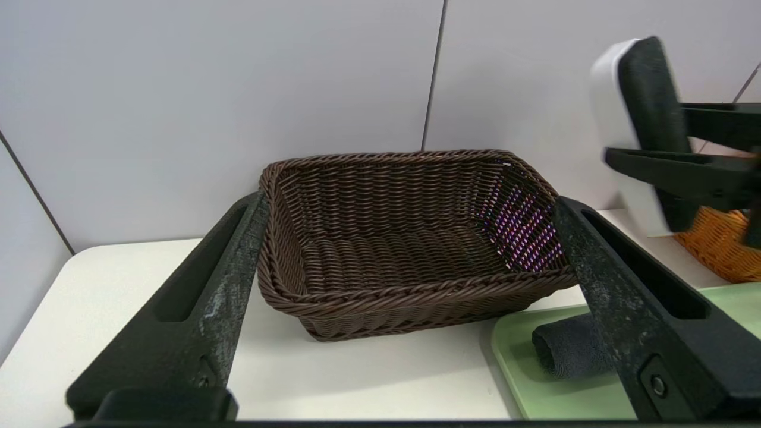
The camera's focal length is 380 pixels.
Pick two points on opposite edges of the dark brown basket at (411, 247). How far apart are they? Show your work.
True size ≈ 18.8 cm
Edge pixels: (402, 153), (423, 328)
Size in the image = √((423 - 402)² + (328 - 153)²) = 176 px
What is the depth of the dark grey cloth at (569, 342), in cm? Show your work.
True size ≈ 4.8 cm
Edge pixels: (563, 320), (579, 378)
Size in the image = √((579 - 563)² + (378 - 320)²) = 60 px
Depth = focal length × true size / size in the image = 380 × 4.8 / 60 = 30.4 cm
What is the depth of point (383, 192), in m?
0.443
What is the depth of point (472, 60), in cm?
38.6
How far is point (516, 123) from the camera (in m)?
0.443
